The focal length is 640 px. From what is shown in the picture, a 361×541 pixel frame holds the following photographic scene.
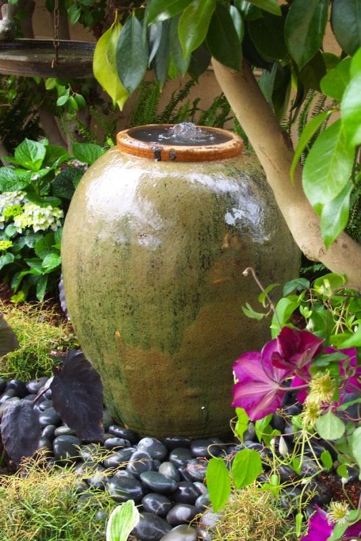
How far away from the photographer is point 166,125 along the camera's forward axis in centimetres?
260

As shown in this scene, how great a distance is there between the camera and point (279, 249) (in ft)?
7.10

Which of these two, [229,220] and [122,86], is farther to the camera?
[229,220]

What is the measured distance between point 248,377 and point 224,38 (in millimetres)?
544

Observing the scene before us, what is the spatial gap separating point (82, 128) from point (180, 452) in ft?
8.26

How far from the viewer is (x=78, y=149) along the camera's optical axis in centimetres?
349

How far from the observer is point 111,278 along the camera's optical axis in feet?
6.82

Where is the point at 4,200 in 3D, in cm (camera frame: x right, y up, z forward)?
(-100, 40, 361)

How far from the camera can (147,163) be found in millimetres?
2115

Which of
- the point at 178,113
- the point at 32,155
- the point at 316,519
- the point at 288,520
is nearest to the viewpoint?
the point at 316,519

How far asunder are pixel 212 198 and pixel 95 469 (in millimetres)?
965

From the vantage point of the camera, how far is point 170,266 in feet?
6.62

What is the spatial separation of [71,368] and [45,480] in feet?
1.14

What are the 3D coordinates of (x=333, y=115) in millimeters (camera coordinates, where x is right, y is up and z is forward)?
(1066, 1078, 4422)

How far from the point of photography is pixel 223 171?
2.12m

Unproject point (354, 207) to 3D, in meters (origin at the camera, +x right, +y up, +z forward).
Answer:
(0.96, 0.35, 3.49)

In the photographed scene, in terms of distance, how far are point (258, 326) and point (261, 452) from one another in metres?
0.42

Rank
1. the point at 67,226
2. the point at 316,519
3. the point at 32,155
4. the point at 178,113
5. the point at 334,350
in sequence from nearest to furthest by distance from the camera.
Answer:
the point at 334,350 < the point at 316,519 < the point at 67,226 < the point at 32,155 < the point at 178,113

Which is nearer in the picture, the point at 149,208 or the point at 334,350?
the point at 334,350

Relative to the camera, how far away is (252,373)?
106 centimetres

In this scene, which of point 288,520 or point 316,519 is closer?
point 316,519

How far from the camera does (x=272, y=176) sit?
97cm

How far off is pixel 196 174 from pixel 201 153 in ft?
0.29
